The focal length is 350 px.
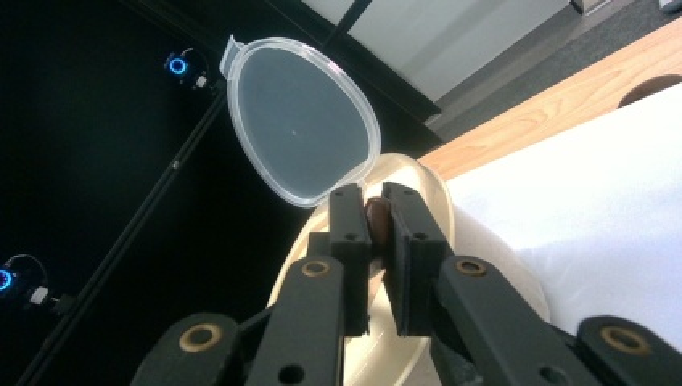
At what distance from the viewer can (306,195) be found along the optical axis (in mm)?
320

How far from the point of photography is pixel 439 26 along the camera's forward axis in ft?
5.477

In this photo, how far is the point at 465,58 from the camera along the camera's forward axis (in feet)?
5.827

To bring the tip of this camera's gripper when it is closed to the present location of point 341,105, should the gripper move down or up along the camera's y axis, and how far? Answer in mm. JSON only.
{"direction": "up", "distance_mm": 62}

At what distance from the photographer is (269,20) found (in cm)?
134.6

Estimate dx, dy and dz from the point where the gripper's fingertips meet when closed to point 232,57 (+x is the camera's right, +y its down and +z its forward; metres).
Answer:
(-0.091, -0.109, 0.152)

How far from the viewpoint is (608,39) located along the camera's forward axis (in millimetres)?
1267

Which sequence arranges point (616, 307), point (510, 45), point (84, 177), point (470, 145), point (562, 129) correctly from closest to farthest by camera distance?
point (616, 307)
point (562, 129)
point (470, 145)
point (84, 177)
point (510, 45)

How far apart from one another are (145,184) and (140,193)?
37 mm

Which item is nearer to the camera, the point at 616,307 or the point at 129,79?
the point at 616,307

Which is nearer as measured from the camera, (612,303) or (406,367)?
(406,367)

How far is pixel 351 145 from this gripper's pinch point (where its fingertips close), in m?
0.138

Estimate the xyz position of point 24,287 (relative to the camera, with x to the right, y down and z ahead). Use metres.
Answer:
(-0.847, 0.255, 0.933)

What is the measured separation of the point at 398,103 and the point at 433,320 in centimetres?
194.3

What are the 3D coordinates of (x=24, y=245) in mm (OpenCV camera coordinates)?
(-868, 146, 955)

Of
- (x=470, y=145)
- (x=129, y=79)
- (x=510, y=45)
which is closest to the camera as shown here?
(x=470, y=145)

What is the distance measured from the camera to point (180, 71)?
1336 mm

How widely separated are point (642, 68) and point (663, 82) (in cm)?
3.2

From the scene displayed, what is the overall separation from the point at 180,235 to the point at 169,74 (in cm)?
61.6

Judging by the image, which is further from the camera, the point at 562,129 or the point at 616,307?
the point at 562,129

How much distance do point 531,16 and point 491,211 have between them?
1594 mm

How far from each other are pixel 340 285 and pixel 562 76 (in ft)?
5.390

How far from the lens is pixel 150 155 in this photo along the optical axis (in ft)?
3.909

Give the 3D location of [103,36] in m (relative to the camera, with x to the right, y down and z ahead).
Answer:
(-0.830, -0.548, 1.217)

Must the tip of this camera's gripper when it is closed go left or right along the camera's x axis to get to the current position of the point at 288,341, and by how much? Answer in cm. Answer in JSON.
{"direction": "left", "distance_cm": 1.7}

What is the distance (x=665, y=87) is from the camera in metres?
0.292

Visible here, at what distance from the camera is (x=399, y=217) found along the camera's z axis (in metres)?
0.089
